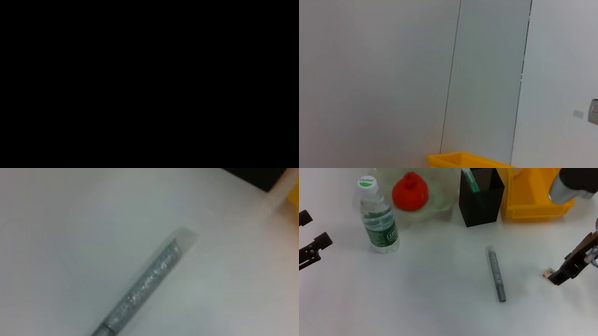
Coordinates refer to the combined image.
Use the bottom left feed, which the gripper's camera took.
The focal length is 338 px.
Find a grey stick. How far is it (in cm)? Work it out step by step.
Pixel: (135, 297)
Edges: (127, 291), (143, 304)
Span in the image = sqrt((143 - 127)^2 + (304 - 291)^2) = 21 px
True span ≈ 1.6 cm
Distance = focal length * true span / span in the image = 338 * 1.6 / 21 = 25.8 cm
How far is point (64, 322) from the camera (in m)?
0.252
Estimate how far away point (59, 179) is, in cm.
28.0
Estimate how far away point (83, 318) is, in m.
0.253
